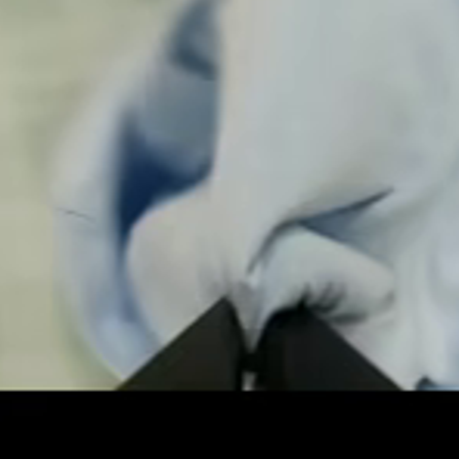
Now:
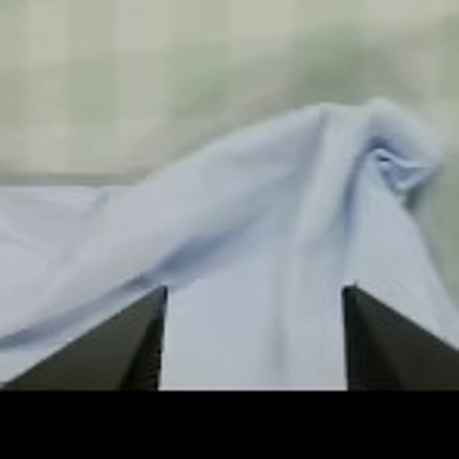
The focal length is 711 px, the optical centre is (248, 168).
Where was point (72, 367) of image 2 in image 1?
on the gripper
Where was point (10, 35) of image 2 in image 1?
out of view
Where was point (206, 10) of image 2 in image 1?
out of view
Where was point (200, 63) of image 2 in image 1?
out of view
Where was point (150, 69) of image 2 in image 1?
out of view
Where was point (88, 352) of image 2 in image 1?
on the gripper
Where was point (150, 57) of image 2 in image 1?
out of view
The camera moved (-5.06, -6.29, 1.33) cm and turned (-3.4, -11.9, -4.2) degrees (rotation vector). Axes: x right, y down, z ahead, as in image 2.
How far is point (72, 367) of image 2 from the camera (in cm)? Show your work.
In image 1: it moves with the camera, so can't triangulate
Estimated depth ≈ 13.9 cm
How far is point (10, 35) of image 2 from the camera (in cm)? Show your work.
In image 1: out of view, so can't triangulate
Estimated depth ≈ 45.7 cm
